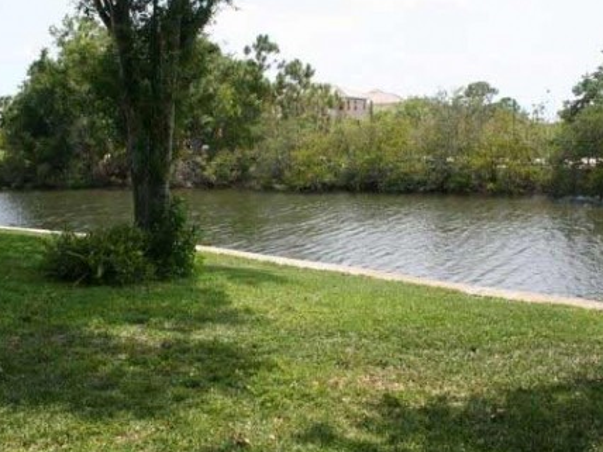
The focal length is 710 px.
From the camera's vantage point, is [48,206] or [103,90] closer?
[103,90]

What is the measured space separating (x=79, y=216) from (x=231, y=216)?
21.5 ft

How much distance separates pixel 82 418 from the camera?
13.5 feet

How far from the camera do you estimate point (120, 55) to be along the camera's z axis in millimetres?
9690

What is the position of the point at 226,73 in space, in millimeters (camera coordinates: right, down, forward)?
(-4373, -8821, 40920)

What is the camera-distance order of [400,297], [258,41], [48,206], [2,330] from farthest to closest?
[258,41] > [48,206] > [400,297] > [2,330]

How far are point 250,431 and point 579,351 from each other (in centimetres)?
357

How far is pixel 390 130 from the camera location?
1596 inches

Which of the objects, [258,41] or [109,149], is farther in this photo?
[258,41]

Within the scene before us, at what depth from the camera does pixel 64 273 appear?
8.83 m

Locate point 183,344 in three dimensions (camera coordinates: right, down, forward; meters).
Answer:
(-0.99, 1.00, 5.95)

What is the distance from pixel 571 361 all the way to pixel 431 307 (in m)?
2.52

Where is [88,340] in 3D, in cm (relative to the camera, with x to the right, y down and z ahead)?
(-182, 97, 598)

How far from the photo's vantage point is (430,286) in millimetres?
11156

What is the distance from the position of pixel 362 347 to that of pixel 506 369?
4.00 ft

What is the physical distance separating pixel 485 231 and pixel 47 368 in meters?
20.0

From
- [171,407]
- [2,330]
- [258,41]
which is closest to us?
[171,407]

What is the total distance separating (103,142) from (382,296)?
38462 mm

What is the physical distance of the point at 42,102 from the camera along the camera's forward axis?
46.0m

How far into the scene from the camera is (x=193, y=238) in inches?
396

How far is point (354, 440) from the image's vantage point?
3.93 m

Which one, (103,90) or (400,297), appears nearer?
(400,297)

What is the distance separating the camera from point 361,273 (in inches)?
501
